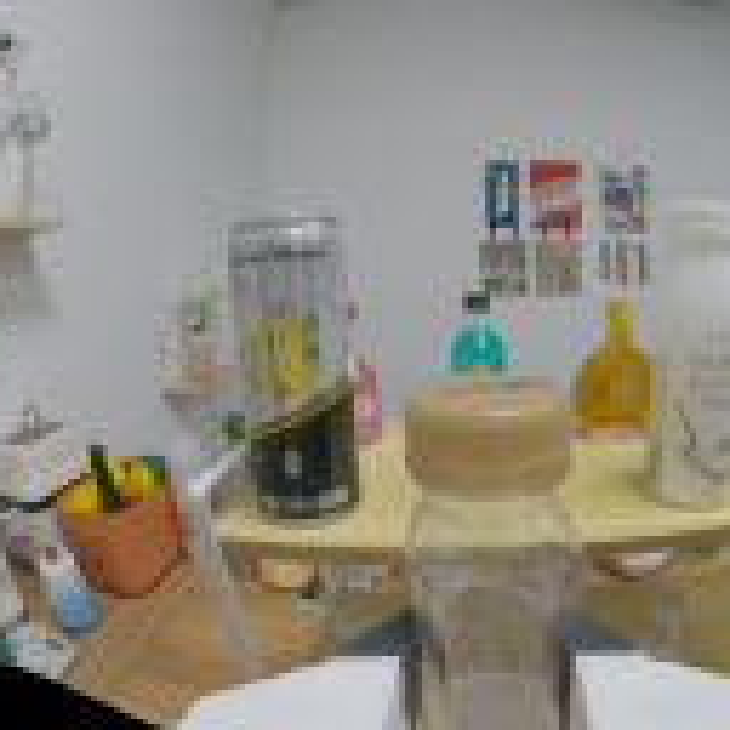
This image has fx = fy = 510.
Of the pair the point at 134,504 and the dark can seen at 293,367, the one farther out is the point at 134,504.
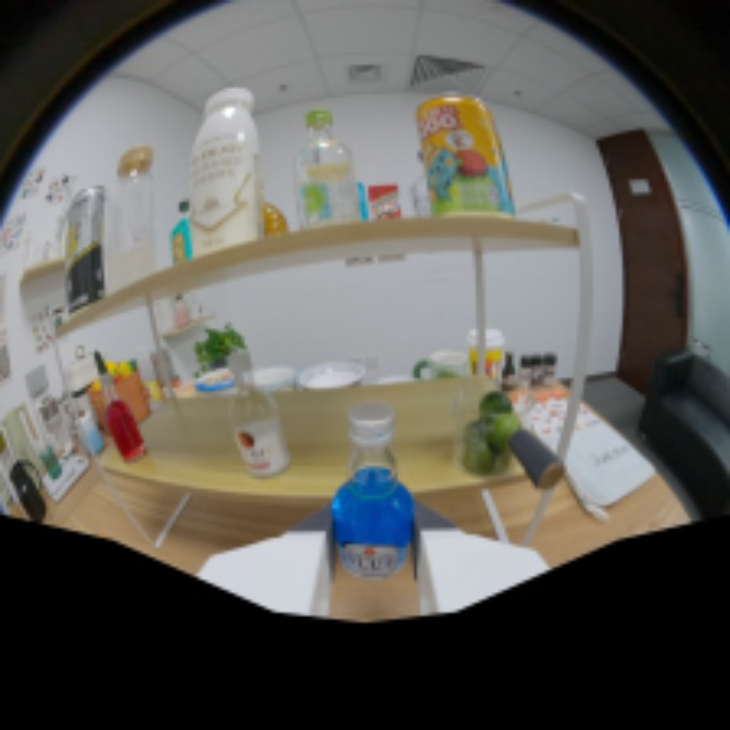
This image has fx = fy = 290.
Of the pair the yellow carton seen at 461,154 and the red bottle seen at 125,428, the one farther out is the red bottle.
